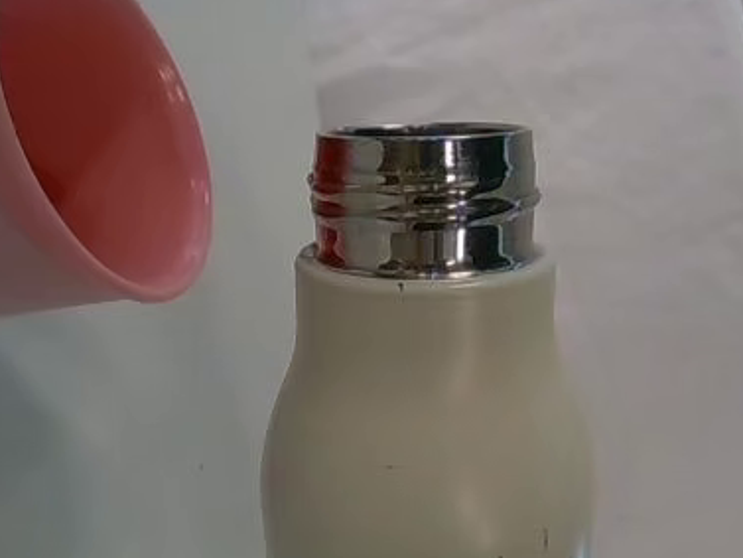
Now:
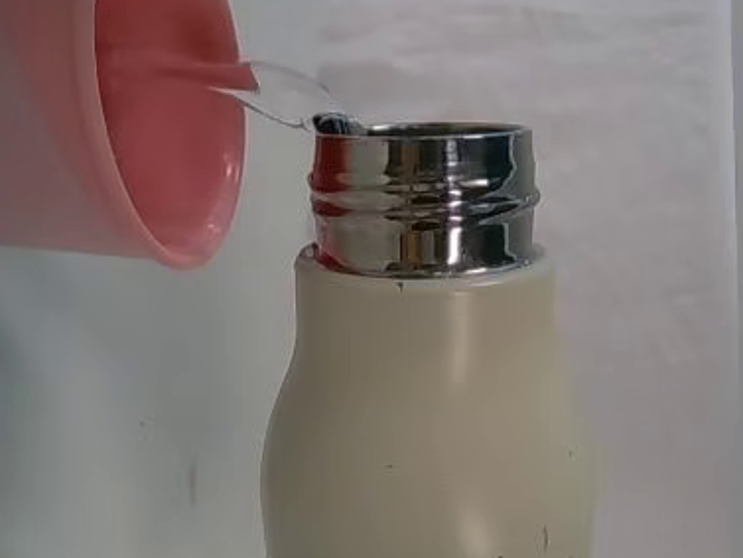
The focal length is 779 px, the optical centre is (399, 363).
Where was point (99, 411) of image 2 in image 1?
[155, 461]
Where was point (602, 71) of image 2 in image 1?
[599, 19]
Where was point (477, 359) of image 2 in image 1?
moved
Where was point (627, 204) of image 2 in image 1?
[654, 145]
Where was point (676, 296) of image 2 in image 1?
[727, 227]
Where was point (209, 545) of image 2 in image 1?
out of view
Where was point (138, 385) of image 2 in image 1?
[191, 429]
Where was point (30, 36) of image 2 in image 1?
out of view
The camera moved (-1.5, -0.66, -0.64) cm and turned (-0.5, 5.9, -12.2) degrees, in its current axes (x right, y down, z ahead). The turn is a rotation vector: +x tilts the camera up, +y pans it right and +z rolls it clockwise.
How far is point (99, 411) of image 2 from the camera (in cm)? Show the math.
In image 1: (155, 461)
Lens distortion: small
Without the rotation = (155, 461) rotated by (0.5, -5.9, 12.2) degrees = (49, 393)
Disparity in x = 49 - 99 = -50 px
Pixels from centre = 49 - 399 = -350 px
Depth = (focal length · move right - pixels from centre · move ahead) / disparity = (779 · (-1.5) - (-350) · (-0.64)) / (-50) = (-1168.5 - 224) / (-50) = -1392.5 / (-50) = 27.9 cm
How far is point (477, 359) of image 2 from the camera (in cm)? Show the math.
In image 1: it moved, so can't triangulate
Depth by eye ≈ 13.3 cm
